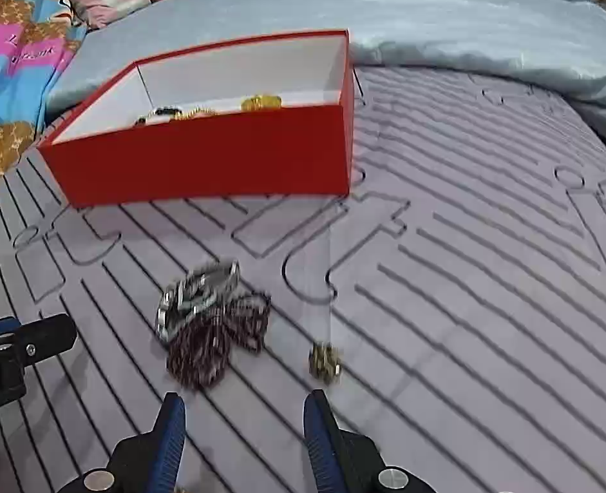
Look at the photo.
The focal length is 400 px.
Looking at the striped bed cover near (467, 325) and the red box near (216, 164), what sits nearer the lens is the striped bed cover.
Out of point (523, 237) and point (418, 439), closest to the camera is point (418, 439).
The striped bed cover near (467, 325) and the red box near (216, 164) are 0.177 metres apart.
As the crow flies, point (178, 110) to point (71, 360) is 0.285 metres.
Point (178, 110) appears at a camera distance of 0.386 metres.
